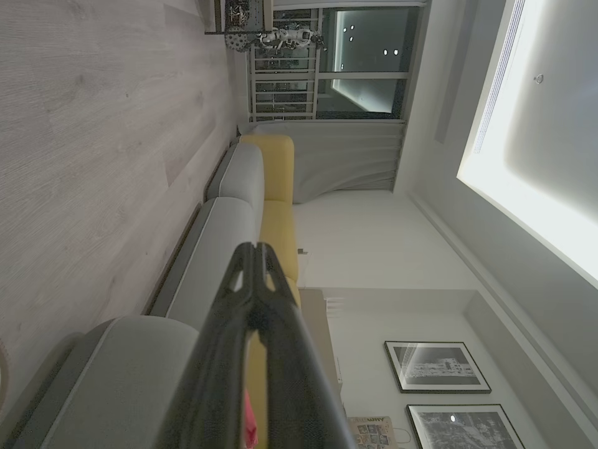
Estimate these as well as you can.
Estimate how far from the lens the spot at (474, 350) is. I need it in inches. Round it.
approx. 100 in
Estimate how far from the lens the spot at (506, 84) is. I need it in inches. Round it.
approx. 115 in
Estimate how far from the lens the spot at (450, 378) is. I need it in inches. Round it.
approx. 90 in
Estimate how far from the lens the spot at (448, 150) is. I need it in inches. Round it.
approx. 144 in
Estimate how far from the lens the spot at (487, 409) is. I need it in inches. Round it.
approx. 84 in
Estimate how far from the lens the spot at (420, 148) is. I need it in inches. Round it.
approx. 160 in
